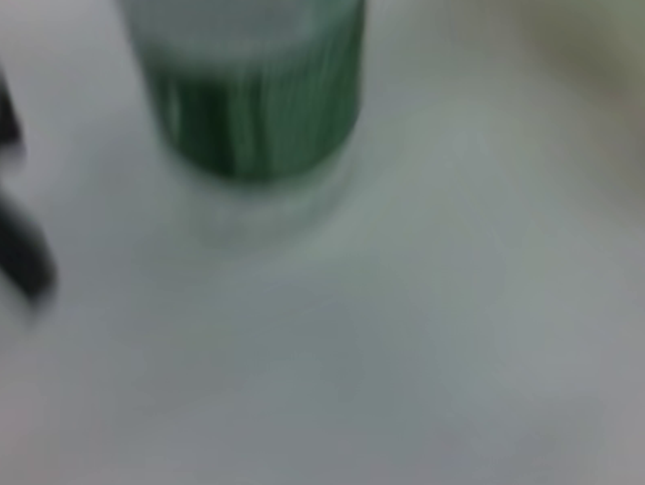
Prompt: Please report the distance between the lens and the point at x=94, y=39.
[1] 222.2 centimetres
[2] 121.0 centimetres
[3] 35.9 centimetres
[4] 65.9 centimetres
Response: 3

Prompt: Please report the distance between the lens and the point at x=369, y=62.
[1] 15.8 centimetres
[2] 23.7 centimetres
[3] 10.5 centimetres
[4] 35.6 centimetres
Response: 4

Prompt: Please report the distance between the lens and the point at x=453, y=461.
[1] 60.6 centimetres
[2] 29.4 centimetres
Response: 2

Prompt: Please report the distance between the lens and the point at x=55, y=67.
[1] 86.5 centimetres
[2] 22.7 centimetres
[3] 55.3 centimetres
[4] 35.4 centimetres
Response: 4

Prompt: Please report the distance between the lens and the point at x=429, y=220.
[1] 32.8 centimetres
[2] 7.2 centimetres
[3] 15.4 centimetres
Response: 1

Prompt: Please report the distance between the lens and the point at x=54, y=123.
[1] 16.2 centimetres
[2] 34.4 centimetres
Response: 2

